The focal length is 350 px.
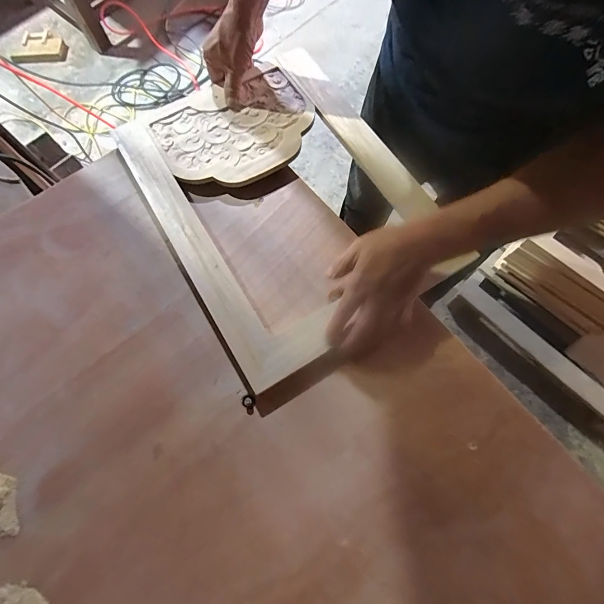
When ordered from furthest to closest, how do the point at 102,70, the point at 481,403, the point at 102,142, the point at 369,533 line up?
the point at 102,70 > the point at 102,142 > the point at 481,403 > the point at 369,533

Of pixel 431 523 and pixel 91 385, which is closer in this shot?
pixel 431 523

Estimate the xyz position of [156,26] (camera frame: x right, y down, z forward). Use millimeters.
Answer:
(-792, -1499, 1888)

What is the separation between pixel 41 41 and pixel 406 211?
7.861 ft

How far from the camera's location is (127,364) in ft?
1.493

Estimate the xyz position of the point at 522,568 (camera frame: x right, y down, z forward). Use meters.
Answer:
(0.242, 0.293, 0.381)

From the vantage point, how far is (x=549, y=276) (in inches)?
43.08

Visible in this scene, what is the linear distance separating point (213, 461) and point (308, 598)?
6.97 inches

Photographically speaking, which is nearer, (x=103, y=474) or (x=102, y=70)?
(x=103, y=474)

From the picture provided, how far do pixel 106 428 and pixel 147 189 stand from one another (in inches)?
13.26

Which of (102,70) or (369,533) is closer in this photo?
(369,533)

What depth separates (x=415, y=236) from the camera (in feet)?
1.317

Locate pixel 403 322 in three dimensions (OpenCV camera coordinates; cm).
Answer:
(12.4, 2.5, 42.6)

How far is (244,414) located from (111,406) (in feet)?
0.545

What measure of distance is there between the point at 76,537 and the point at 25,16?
8.952 ft

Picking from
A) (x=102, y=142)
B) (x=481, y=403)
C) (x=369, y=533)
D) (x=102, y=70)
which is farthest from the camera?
(x=102, y=70)

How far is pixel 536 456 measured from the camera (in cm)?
41.7

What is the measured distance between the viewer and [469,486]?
1.348 ft

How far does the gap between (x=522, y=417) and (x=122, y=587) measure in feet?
1.658

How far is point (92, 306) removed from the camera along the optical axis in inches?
19.08

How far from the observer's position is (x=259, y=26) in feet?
1.703

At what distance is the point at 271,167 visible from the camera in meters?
0.533

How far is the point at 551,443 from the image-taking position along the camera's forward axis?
16.46 inches
